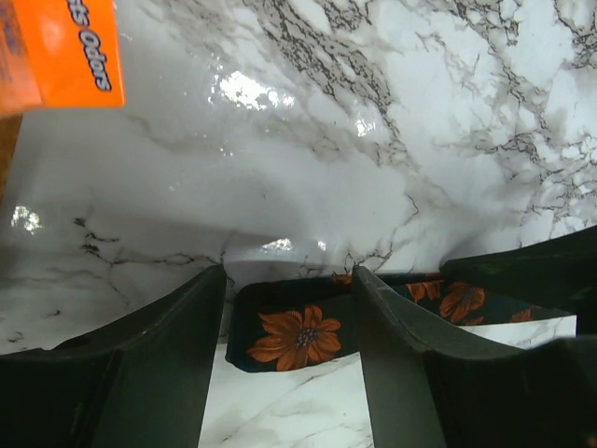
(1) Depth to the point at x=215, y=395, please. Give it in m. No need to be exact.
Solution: ~0.18 m
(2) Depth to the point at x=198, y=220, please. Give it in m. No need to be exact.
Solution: ~0.14 m
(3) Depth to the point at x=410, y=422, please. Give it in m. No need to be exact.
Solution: ~0.07 m
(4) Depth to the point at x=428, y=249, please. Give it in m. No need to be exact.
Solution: ~0.22 m
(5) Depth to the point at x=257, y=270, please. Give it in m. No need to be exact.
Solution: ~0.16 m
